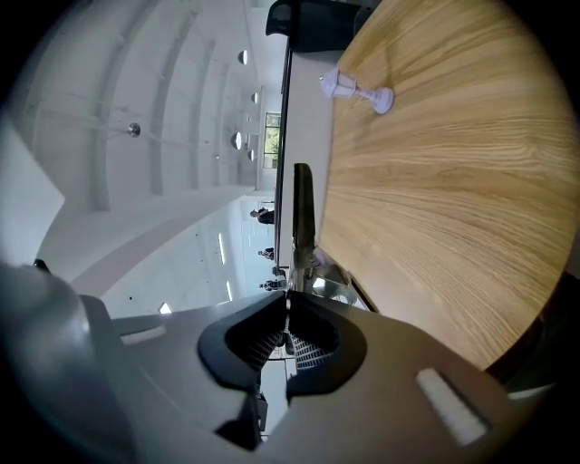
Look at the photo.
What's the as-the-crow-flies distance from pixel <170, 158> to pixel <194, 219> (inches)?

approx. 91.4 in

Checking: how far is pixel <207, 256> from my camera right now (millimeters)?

approx. 4776 mm

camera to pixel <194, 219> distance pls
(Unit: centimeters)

approx. 175.5 cm

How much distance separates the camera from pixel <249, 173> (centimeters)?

approx. 657.8 cm

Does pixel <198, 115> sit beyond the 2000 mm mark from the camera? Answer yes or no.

yes

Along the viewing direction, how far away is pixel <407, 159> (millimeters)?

approx. 226 mm

